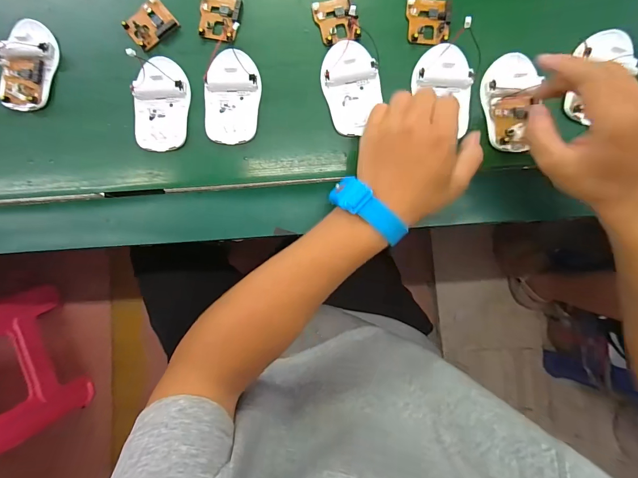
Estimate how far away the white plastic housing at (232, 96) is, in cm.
35.8
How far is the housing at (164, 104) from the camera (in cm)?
35.7
